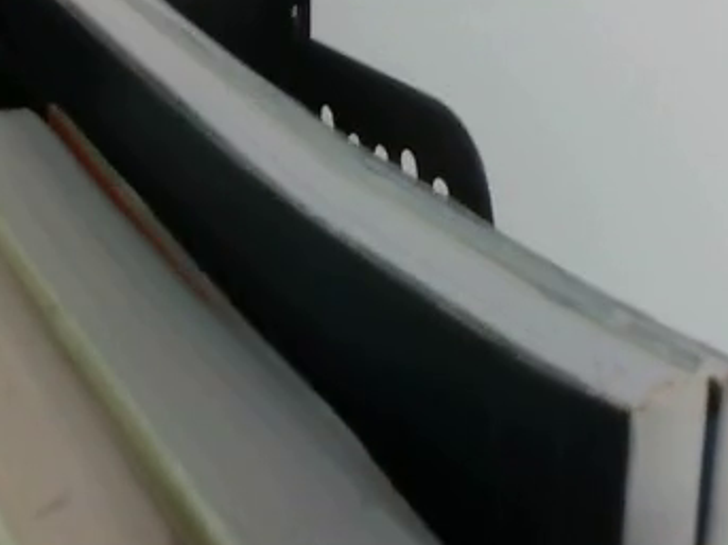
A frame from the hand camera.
Taking depth into account, what's the distance between the point at column 187, row 355 and the point at column 5, row 333, in millimeters? around 26 mm
Give me the depth of the point at column 293, row 56. Use millimeters. around 360 mm
Depth estimate for the point at column 187, row 355, please. Use millimeters. around 191 mm
Camera-wise, the point at column 7, row 467 or the point at column 5, row 333, which is closer? the point at column 7, row 467
how far away is the point at column 100, row 287 from the camera in this shot
Use millimeters. around 207 mm
Can you tell me which is farther away, the point at column 555, row 136 or the point at column 52, row 96? the point at column 555, row 136
Any idea how far the point at column 555, row 136 is from the point at column 293, row 56, in millimeters? around 122 mm
Distance, the point at column 100, row 287 to the point at column 52, row 96, in millimeters? around 88 mm
